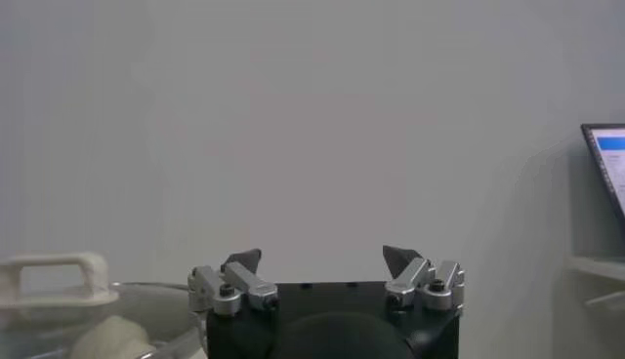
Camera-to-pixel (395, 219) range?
The camera is 57 centimetres from pixel (395, 219).
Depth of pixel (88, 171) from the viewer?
It's roughly 57 centimetres from the lens.
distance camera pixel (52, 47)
I'd estimate 59 centimetres.
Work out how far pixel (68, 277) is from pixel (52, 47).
42 centimetres
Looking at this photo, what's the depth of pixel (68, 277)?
I'd say 58 centimetres.
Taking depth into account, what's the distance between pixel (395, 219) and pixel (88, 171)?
Just about 55 centimetres.
